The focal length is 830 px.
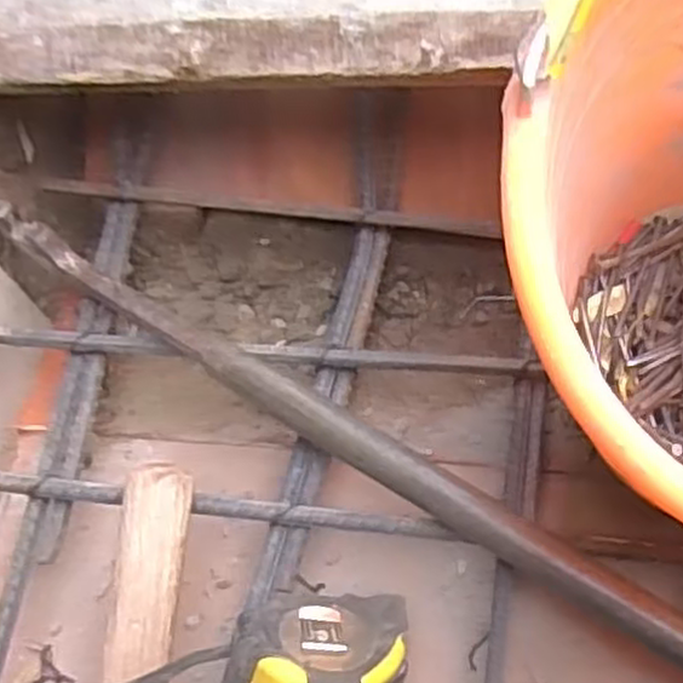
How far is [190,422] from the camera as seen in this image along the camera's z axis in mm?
588

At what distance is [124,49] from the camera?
19.61 inches

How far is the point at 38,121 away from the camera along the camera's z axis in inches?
23.96

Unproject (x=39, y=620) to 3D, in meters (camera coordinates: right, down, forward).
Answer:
(-0.179, 0.171, 0.513)

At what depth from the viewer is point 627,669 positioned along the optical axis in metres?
0.432

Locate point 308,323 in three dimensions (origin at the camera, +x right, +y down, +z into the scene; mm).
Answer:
(-19, -6, 606)

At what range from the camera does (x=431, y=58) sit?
1.534 ft

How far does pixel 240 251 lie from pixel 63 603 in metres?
0.266

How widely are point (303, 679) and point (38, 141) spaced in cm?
39.0

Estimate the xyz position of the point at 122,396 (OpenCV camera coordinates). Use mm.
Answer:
(-142, 44, 598)

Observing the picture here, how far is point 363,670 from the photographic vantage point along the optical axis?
0.403 meters

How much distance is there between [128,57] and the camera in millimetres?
498

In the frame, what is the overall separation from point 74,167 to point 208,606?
30.9 centimetres

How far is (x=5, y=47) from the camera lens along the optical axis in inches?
20.04

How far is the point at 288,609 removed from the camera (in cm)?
43.1
